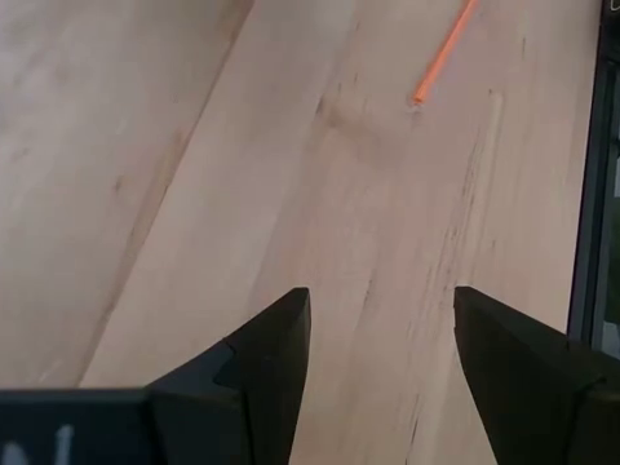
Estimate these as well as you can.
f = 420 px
The lateral shift required before the jaws line up with the thin orange stick is 4.5 cm right.
Projected onto the approach axis, the distance from the fingertips to the thin orange stick comes to 15.6 cm.
Aligning the fingers with the thin orange stick, as seen in the wrist camera, takes a vertical move of 7.6 cm up.
